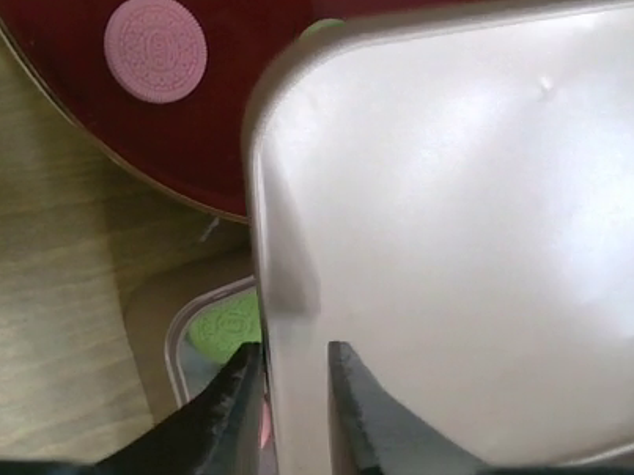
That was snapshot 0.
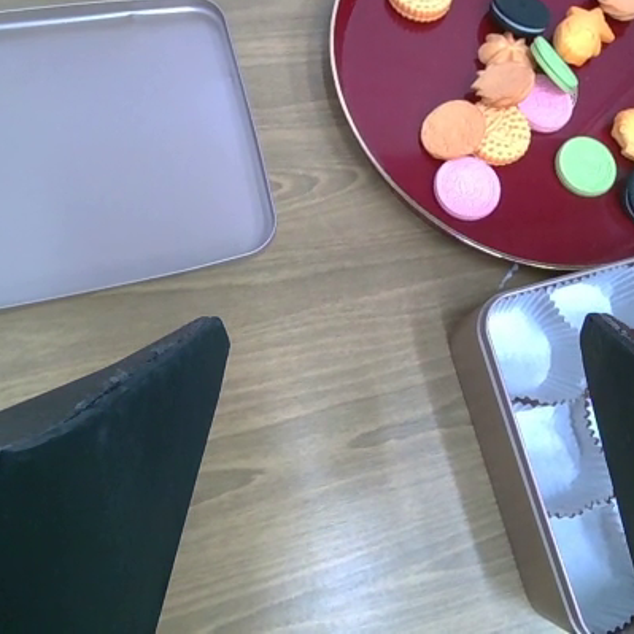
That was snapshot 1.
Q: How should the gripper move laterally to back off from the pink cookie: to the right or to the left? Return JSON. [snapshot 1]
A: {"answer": "left"}
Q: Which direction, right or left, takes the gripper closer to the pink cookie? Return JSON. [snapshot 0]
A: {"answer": "left"}
